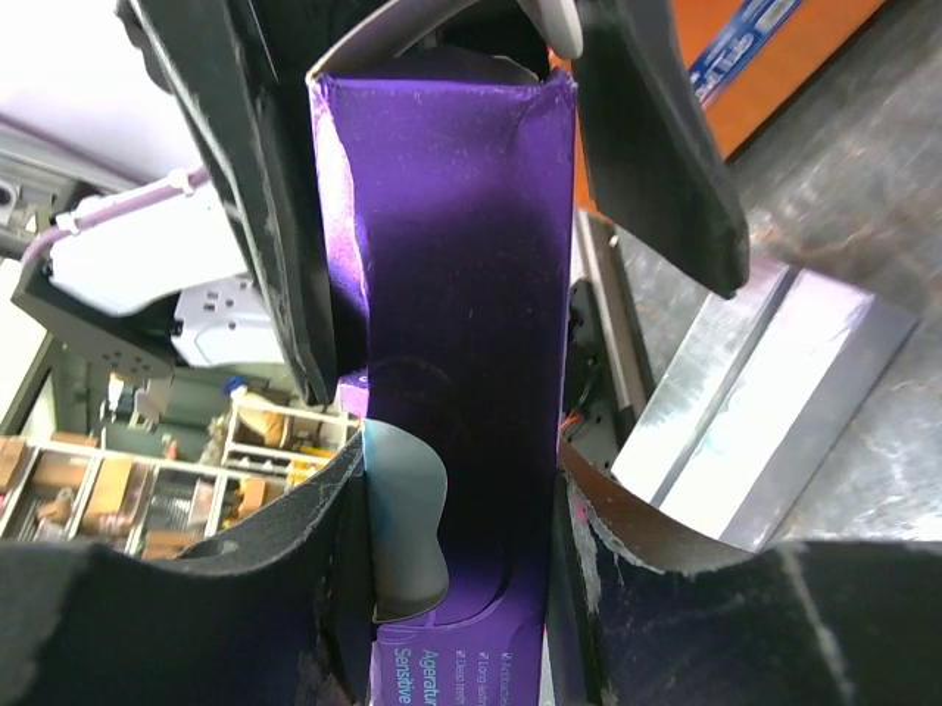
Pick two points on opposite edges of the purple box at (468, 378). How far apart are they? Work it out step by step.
True size: about 3.8 cm
Endpoints: (348, 378), (561, 378)
Size in the image = 561 - 348 = 213 px
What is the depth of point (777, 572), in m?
0.037
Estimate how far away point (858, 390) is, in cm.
28.7
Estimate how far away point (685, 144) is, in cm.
9.8
